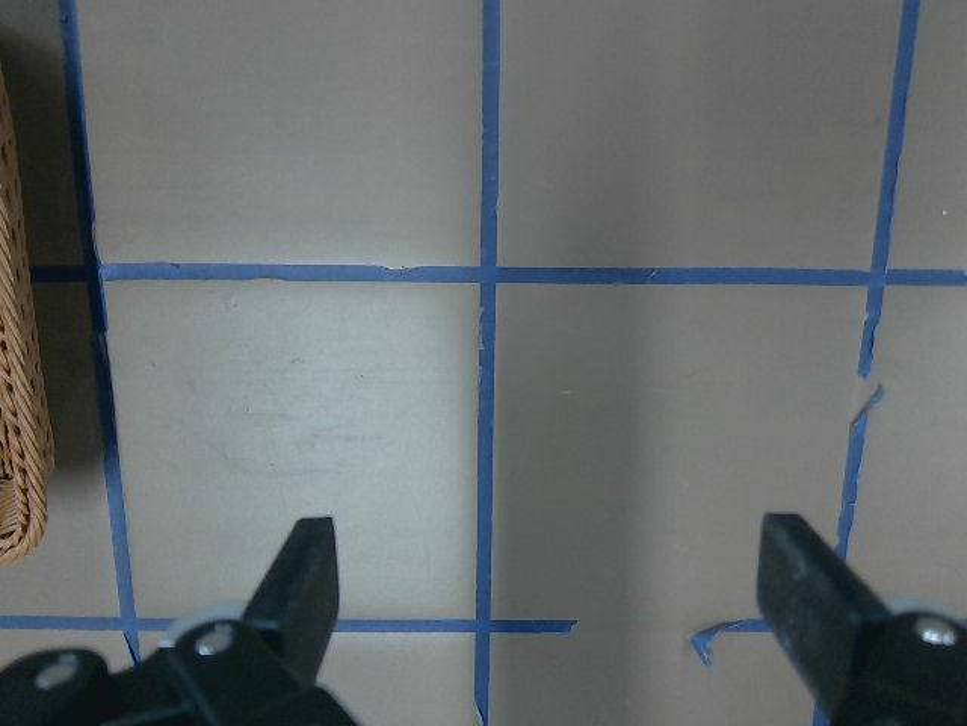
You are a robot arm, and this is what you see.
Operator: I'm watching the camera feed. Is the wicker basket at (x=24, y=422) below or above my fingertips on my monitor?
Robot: Above.
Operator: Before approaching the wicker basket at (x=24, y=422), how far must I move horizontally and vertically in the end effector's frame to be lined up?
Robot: 27.0 centimetres left; 4.0 centimetres down.
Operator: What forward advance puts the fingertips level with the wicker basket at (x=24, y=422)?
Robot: 21.0 centimetres.
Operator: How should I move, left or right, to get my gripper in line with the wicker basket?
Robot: Left.
